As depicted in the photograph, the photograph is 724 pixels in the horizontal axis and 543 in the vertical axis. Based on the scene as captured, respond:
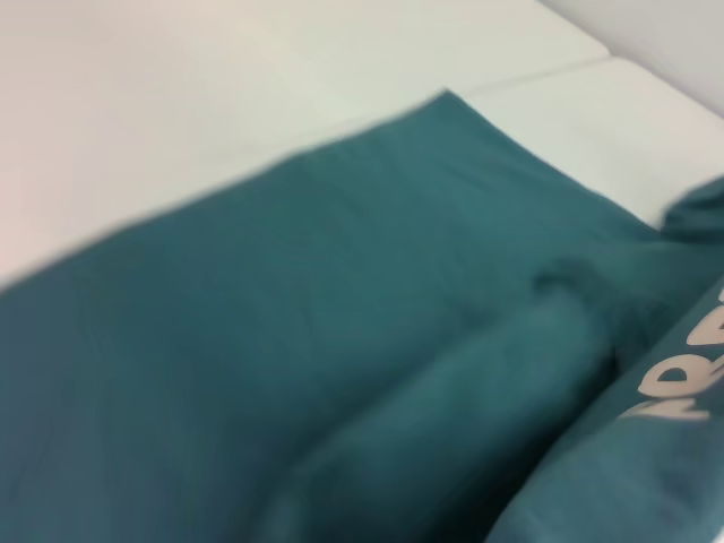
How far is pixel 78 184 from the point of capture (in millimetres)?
423

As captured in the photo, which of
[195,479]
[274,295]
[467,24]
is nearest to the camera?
[195,479]

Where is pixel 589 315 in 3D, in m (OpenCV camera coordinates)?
(0.155, 0.026, 0.457)

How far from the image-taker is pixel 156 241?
0.407 metres

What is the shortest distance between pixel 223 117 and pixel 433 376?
10.32 inches

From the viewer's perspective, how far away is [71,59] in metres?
0.516

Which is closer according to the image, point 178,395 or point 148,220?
point 178,395

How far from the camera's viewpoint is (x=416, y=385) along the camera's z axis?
0.377 m

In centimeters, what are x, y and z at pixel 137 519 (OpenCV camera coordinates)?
(-9.0, 10.2, 29.0)

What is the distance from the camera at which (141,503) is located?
0.295 metres

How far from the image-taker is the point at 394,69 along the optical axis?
65.5 cm

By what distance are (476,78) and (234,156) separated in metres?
0.313

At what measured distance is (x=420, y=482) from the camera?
13.13 inches

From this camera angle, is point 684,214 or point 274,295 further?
point 684,214

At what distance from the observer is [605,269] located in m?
0.493

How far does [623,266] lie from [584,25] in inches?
20.34

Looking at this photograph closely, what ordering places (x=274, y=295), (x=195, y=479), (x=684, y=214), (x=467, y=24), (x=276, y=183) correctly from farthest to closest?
1. (x=467, y=24)
2. (x=684, y=214)
3. (x=276, y=183)
4. (x=274, y=295)
5. (x=195, y=479)

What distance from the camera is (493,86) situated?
2.272ft

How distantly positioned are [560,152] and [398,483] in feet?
1.330

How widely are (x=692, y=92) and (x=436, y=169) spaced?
0.461m

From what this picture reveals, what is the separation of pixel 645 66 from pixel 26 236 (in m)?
0.757

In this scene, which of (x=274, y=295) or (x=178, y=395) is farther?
(x=274, y=295)

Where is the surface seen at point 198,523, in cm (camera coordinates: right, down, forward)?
(-6.6, 10.5, 29.6)
